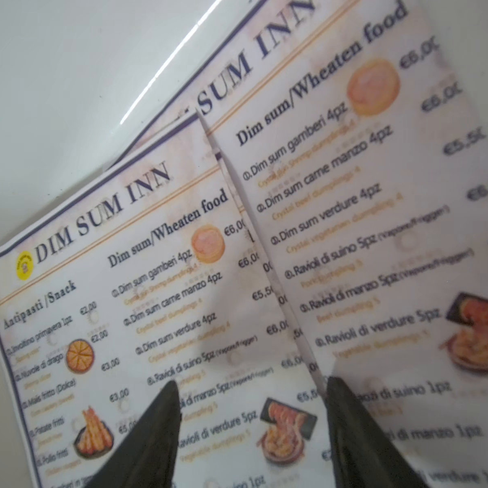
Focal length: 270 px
What's the remaining forward stroke to the Dim Sum Inn menu located at [129, 295], in centimetres? Number only.
=> 2.8
What's the remaining forward stroke to the fanned Dim Sum menus located at [340, 249], in centimetres? Number only.
=> 1.5
Do I correct left or right to get aligned with the Dim Sum Inn menu located at [129, 295]?
=> left
Can you see if the fanned Dim Sum menus located at [340, 249] is left of the fingertips? (Y/N)
=> N
how much up/down does the arm need to go, in the gripper's frame, to face the fanned Dim Sum menus located at [340, 249] straight on
(in centimetres) Number only. Count down as positive.
=> -4.6
